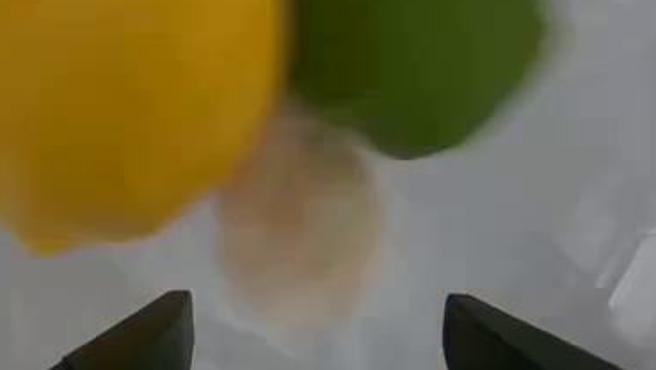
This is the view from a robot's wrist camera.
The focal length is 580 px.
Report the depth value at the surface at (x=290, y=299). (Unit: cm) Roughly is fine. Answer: Depth: 18cm.
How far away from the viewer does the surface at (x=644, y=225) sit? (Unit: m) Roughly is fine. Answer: I'd say 0.20m.
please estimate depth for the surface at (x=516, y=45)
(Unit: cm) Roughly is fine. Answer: Close to 10cm.
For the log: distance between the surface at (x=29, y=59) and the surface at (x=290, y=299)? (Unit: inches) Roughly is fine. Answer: It comes to 5in.
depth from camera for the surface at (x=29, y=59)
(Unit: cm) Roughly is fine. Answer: 8cm from the camera.
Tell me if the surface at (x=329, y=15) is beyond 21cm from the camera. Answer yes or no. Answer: no
